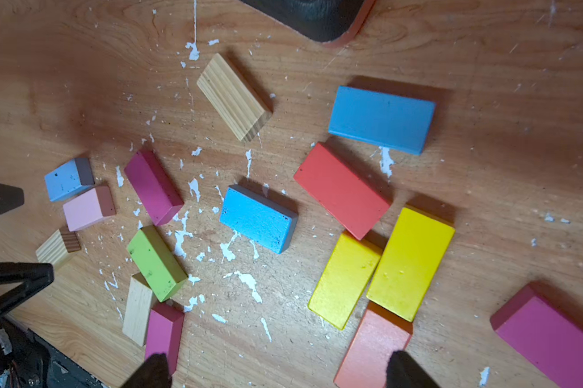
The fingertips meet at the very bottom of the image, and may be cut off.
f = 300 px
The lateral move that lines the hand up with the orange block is 0.055 m to the right.
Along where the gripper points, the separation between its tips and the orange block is 0.074 m.
